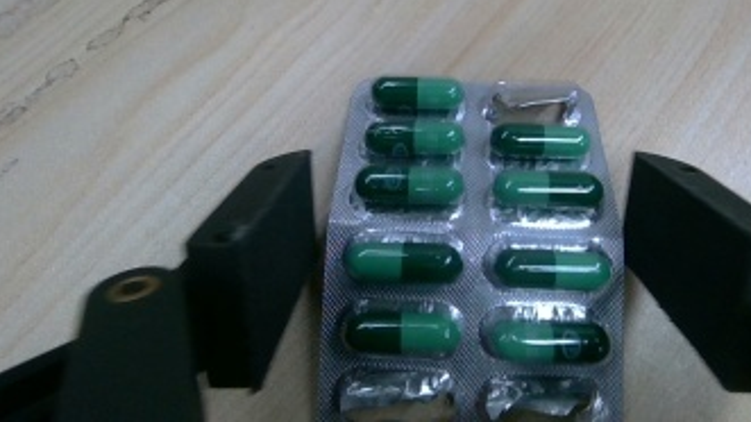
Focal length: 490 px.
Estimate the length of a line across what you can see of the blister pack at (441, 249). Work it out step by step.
True size ≈ 5.1 cm
Edge pixels: (325, 248), (625, 253)
Size in the image = sqrt((625 - 325)^2 + (253 - 248)^2) = 300 px
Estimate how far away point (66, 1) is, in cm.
13.0
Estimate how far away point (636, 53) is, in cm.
12.6
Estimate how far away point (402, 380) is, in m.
0.079
